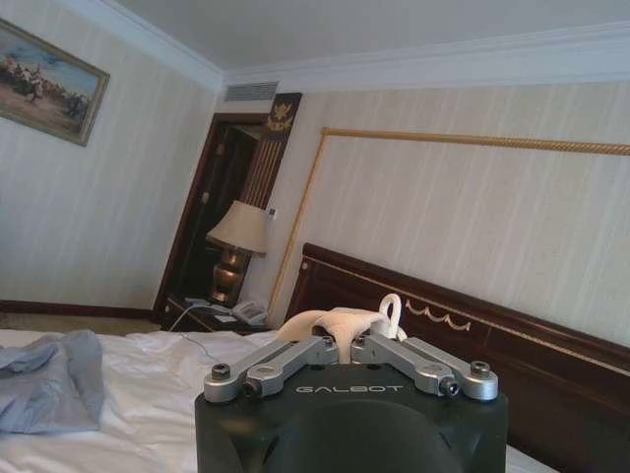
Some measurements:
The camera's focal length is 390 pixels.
Q1. How far is the grey-blue garment seen at (48, 379) from the point at (610, 328), in feet? Tell me briefly.
A1. Roughly 6.3 feet in a straight line.

Q2. From the camera, how far is the grey-blue garment seen at (48, 379), in feet? Tell me briefly.
A2. 3.2 feet, roughly.

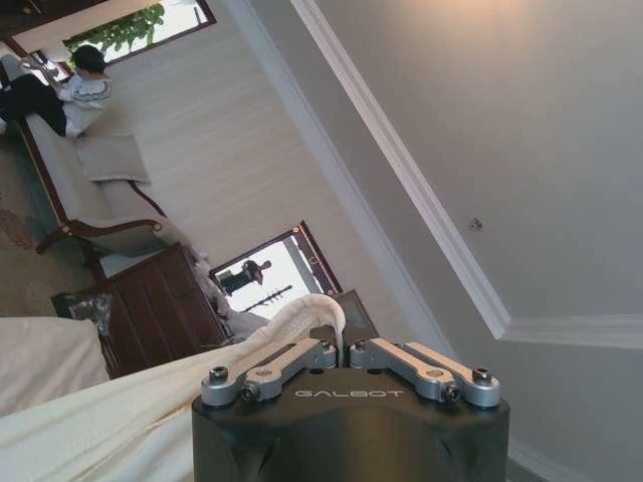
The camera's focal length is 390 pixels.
Q3. How far is the point at (410, 69) from the point at (538, 280), in feet? Tell me briefly.
A3. Roughly 4.5 feet in a straight line.

Q4. From the camera, how far is the point at (119, 357), in feet? Tell me briefly.
A4. 9.5 feet, roughly.

